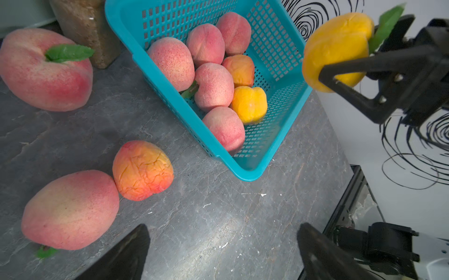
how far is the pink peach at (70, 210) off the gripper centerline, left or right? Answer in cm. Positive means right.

-13.9

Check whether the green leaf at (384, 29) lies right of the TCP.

Yes.

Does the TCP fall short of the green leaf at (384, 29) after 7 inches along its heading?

No.

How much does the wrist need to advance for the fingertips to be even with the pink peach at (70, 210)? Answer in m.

0.039

